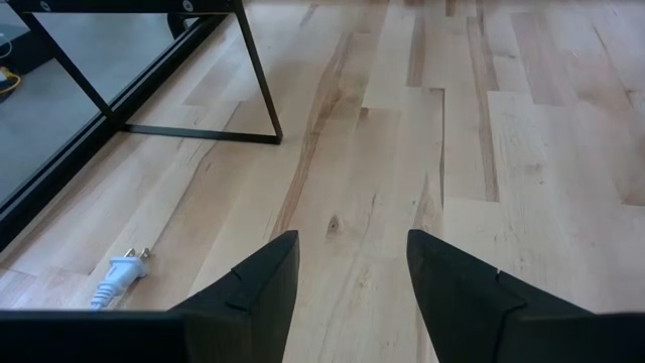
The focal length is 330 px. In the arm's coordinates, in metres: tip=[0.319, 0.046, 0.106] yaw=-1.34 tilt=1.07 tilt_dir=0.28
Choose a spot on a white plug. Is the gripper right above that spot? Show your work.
White plug: pixel (128, 268)
Where the gripper would land: (363, 345)
Gap right in the picture ≈ -0.165 m
Gap up in the picture ≈ 0.051 m
Picture right, in the arm's axes = (cos(yaw), sin(yaw)) = (cos(-1.34), sin(-1.34)) = (0.229, -0.973)
Picture up, in the arm's axes = (-sin(yaw), cos(yaw)) = (0.973, 0.229)
Move = gap right × picture right + gap up × picture up = -0.165 × (0.229, -0.973) + 0.051 × (0.973, 0.229) = (0.012, 0.172) m
New position = tip + move = (0.319, 0.046) + (0.012, 0.172) = (0.331, 0.218) m
Length of the move = √(0.012² + 0.172²) = 0.172 m
Lined up (within 0.02 m)? 0.172 ≥ 0.02, so no
